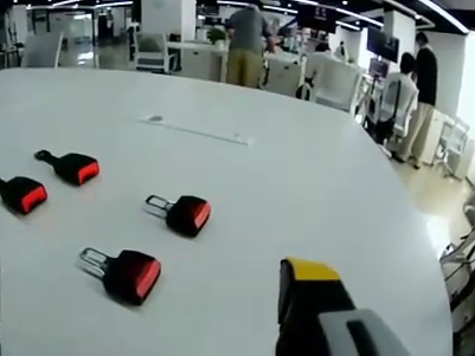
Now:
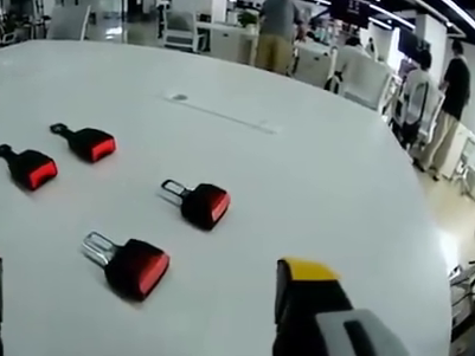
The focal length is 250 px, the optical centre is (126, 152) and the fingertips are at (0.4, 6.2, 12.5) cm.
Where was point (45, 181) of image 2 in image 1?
[36, 205]
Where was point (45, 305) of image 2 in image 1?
[49, 317]
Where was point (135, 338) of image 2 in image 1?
[137, 340]
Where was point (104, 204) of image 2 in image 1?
[94, 222]
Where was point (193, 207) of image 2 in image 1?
[177, 218]
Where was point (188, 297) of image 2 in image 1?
[182, 300]
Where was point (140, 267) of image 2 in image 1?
[135, 274]
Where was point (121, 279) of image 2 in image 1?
[118, 286]
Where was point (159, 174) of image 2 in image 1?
[142, 191]
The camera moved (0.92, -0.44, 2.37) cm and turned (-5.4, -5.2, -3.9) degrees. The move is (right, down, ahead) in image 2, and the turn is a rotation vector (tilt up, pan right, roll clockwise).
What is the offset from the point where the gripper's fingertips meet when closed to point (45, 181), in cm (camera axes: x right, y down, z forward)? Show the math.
In image 1: (36, 205)
Lens distortion: too large to triangulate
Depth by eye ≈ 33.3 cm
Right of the camera ≈ -11.2 cm
Down from the camera ≈ 4.1 cm
Offset = (right, down, depth) - fingertips = (-11.2, 4.1, 33.3) - (0.4, 6.2, 12.5) = (-11.6, -2.1, 20.8) cm
Between the fingers? no
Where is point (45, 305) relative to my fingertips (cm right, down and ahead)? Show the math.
In image 1: (49, 317)
Lens distortion: too large to triangulate
Depth by eye ≈ 19.0 cm
Right of the camera ≈ -7.4 cm
Down from the camera ≈ 14.2 cm
Offset = (right, down, depth) - fingertips = (-7.4, 14.2, 19.0) - (0.4, 6.2, 12.5) = (-7.8, 8.0, 6.5) cm
Between the fingers? no
